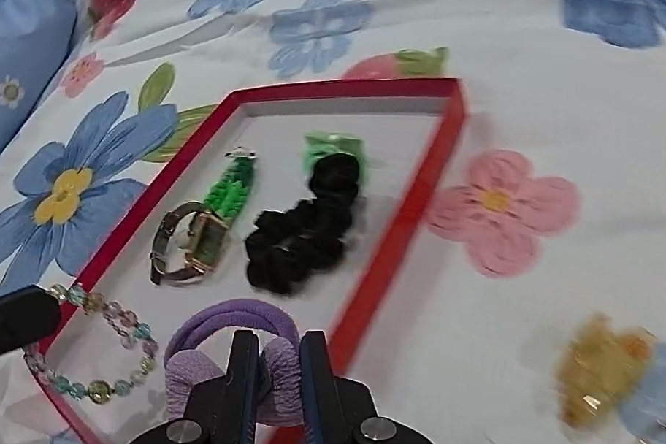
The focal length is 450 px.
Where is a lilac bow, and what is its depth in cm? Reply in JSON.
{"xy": [189, 366], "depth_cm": 13.0}
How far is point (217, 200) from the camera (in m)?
0.323
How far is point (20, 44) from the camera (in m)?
0.580
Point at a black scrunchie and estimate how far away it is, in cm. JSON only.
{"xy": [294, 242], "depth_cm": 24.7}
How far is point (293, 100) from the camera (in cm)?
35.6
